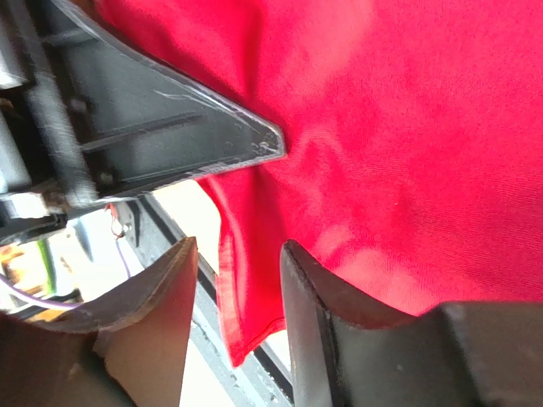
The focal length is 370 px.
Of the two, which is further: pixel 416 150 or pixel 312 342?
pixel 416 150

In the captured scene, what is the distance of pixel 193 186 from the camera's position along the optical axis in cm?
29.5

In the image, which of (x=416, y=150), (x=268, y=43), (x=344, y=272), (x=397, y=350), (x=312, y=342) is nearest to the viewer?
(x=397, y=350)

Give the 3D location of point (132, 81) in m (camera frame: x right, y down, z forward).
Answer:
(-0.055, -0.049, 0.140)

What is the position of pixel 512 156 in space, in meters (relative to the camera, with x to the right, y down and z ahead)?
(0.075, -0.015, 0.120)

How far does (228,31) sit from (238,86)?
2.4 cm

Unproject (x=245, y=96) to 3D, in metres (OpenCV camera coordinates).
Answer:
(-0.013, -0.052, 0.177)

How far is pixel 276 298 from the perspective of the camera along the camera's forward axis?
8.18 inches

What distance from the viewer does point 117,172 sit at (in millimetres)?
153

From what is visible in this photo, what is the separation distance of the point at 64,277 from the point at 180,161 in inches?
36.12

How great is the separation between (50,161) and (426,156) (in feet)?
0.481

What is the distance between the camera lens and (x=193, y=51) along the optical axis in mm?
167

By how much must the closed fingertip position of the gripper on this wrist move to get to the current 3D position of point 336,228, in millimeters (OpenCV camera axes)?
(46, -5, 35)

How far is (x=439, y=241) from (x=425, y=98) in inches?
2.17

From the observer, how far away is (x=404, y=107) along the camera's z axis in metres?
0.139

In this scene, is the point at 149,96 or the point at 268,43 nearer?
the point at 149,96

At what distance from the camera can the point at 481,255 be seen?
0.138m

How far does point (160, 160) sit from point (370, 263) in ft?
0.352

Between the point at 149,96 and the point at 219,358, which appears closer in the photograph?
the point at 149,96

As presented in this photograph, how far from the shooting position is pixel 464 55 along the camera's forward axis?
119mm

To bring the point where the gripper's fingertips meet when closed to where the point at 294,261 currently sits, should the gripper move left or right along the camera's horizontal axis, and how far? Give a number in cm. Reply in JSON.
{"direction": "right", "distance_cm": 2.1}

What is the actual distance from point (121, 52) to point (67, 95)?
0.087ft

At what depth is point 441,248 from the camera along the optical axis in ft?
0.487

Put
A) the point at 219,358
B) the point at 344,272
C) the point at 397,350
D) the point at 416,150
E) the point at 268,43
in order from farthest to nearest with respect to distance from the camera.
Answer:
the point at 219,358
the point at 344,272
the point at 268,43
the point at 416,150
the point at 397,350

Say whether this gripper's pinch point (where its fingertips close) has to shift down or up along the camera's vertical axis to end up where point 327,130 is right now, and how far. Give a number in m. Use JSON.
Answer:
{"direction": "up", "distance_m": 0.049}

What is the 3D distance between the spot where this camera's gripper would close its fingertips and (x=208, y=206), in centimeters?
14.1

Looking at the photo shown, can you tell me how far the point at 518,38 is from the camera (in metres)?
0.108
